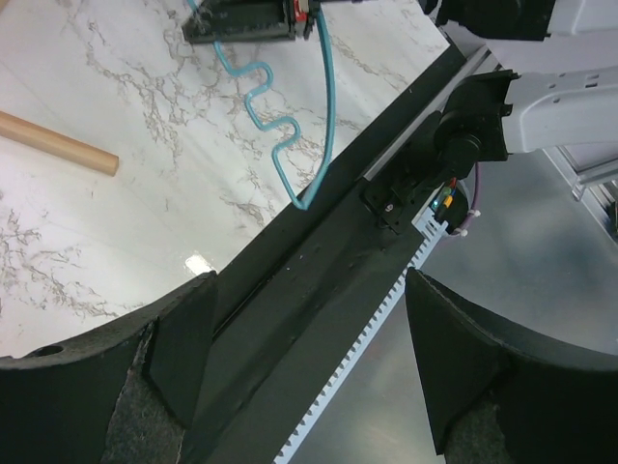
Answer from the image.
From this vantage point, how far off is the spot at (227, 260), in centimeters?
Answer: Depth: 36.5 cm.
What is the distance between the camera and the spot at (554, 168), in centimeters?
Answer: Estimated at 64.2 cm.
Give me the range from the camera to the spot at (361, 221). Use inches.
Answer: About 17.3 in from the camera.
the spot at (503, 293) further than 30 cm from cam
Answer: yes
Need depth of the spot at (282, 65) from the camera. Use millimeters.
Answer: 443 mm or so.
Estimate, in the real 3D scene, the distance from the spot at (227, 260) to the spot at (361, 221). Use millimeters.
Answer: Best guess: 162 mm.
